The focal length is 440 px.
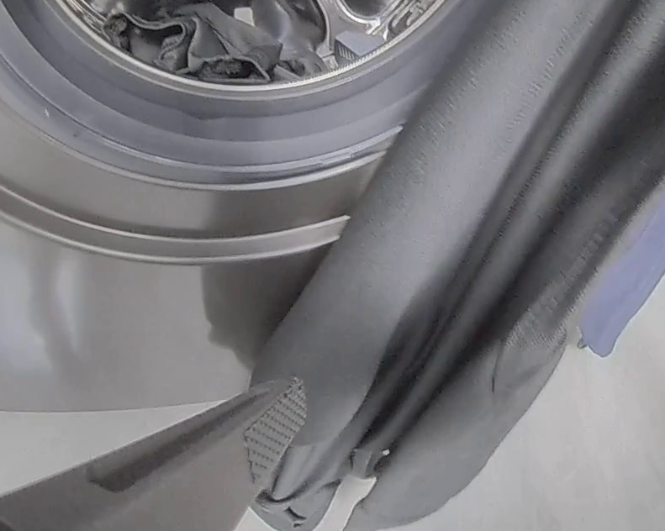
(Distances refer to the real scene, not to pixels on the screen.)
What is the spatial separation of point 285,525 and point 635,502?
1.486ft

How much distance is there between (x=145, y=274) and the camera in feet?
1.023

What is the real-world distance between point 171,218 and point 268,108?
3.82 inches

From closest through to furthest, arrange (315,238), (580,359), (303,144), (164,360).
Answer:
(303,144) < (315,238) < (164,360) < (580,359)

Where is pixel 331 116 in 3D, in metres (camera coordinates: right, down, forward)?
(-0.004, -0.097, 0.283)

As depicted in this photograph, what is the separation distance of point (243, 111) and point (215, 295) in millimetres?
137

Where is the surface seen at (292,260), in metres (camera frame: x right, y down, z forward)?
(-0.029, -0.004, 0.337)

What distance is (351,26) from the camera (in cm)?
49.7

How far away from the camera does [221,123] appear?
287mm

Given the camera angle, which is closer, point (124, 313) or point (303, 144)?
point (303, 144)

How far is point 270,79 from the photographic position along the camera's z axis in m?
0.318

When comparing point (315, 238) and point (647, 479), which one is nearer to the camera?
point (315, 238)

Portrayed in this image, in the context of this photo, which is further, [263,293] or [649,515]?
[649,515]

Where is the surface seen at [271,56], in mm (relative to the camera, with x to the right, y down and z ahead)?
(-54, -155, 320)

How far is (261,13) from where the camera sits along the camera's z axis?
497 mm

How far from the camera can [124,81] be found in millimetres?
262

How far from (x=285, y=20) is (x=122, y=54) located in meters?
0.291

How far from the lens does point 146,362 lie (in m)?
0.396

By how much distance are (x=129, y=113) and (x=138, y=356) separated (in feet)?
0.730

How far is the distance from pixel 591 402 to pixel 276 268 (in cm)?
54.3

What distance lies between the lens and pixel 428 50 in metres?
0.267

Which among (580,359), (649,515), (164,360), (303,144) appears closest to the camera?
(303,144)

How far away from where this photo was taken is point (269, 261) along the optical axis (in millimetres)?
333
